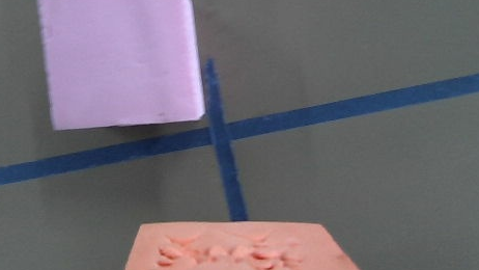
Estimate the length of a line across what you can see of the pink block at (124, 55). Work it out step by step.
True span ≈ 6.5 cm
Edge pixels: (45, 63), (196, 49)
Span in the image = sqrt((196 - 45)^2 + (63 - 49)^2) = 152 px
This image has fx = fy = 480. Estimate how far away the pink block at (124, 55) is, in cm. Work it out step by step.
Distance = focal length * true span / span in the image = 480 * 6.5 / 152 = 20.5 cm
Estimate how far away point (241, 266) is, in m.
0.126
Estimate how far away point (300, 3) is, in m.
0.260
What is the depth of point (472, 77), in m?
0.257
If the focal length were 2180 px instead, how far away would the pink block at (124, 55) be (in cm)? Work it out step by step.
Distance = focal length * true span / span in the image = 2180 * 6.5 / 152 = 93.2 cm
